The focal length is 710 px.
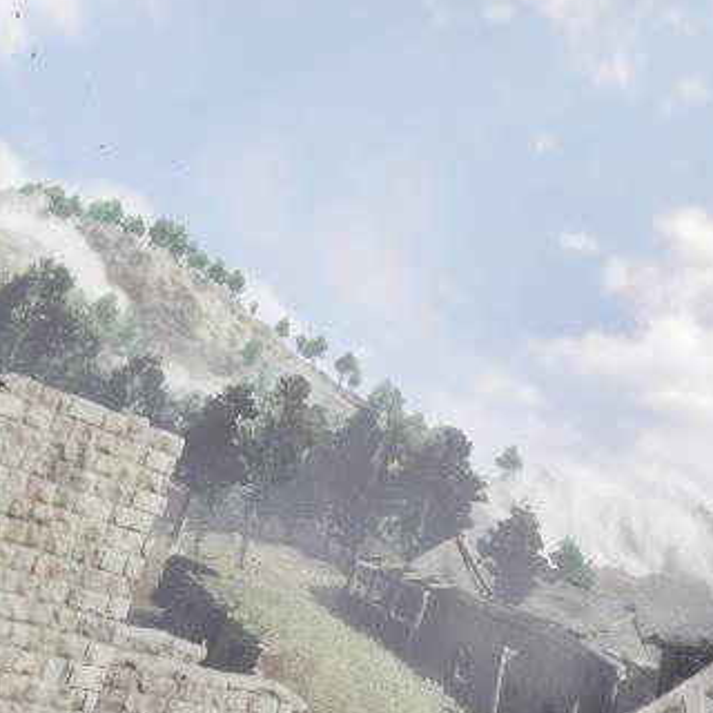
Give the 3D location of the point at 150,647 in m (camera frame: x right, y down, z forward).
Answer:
(-5.64, 7.65, 19.58)

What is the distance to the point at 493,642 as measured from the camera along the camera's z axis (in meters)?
47.3

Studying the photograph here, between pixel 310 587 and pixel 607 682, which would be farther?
pixel 310 587

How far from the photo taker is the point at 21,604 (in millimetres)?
13434

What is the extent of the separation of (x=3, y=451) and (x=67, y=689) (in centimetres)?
474

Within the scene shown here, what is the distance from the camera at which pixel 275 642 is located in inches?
1145

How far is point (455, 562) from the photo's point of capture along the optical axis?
58.1 meters

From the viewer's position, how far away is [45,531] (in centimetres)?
1373

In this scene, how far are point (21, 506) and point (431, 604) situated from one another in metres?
41.7

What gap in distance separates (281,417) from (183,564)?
49.2 ft

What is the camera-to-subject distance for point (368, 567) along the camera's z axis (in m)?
54.9

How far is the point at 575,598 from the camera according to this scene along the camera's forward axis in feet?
159

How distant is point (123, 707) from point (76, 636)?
2724 millimetres

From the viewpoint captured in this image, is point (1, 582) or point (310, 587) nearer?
point (1, 582)

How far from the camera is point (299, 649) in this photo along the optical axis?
2944cm

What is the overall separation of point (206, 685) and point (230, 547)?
147 ft

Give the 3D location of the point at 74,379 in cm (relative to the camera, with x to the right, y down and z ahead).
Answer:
(-2568, 205, 6242)

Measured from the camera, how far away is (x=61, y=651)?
13.9 m

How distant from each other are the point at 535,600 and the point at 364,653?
20035mm

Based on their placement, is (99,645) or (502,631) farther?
(502,631)

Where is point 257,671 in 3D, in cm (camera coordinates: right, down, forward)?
(-396, 1163, 2809)

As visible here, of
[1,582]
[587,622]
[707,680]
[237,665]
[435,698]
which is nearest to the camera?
[1,582]

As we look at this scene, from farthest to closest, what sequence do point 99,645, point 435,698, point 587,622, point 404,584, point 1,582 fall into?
1. point 404,584
2. point 587,622
3. point 435,698
4. point 99,645
5. point 1,582
